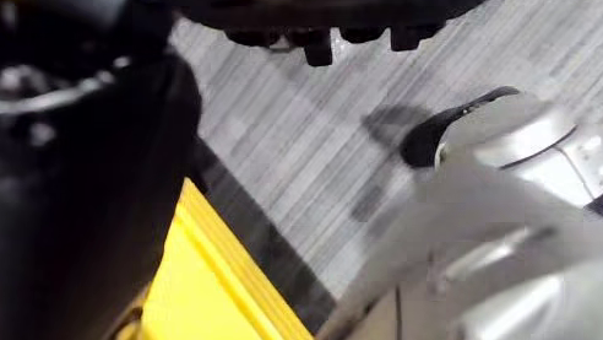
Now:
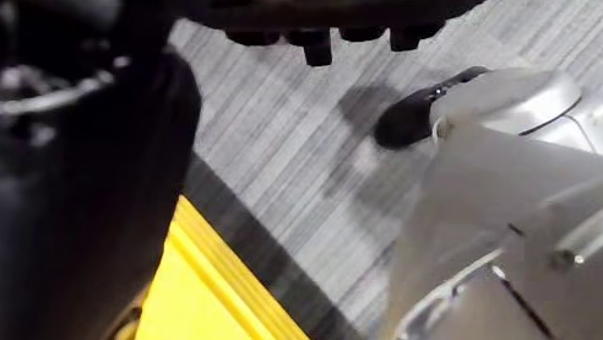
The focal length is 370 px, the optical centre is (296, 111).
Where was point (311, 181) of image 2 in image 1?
[337, 199]
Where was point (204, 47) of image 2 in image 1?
[238, 67]
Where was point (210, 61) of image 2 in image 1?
[243, 80]
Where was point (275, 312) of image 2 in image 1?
[296, 327]
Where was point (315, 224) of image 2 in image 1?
[341, 242]
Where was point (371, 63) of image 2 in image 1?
[397, 82]
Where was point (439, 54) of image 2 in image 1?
[467, 74]
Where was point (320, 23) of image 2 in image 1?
on the gripper
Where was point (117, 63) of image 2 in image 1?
on the gripper
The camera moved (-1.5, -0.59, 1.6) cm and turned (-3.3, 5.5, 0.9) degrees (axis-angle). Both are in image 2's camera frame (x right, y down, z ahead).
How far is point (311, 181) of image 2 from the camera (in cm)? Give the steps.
Same point in image 1: (337, 199)
Lens distortion: small
Without the rotation = (337, 199) rotated by (3.3, -5.5, -0.9) degrees = (302, 176)
Disparity in x = 302 - 311 = -9 px, too small to triangulate
Depth by eye ≈ 64.4 cm
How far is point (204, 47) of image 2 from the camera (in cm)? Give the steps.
Same point in image 1: (238, 67)
Lens distortion: small
Without the rotation = (238, 67) rotated by (3.3, -5.5, -0.9) degrees = (199, 45)
Disparity in x = 199 - 204 = -5 px, too small to triangulate
Depth by eye ≈ 70.1 cm
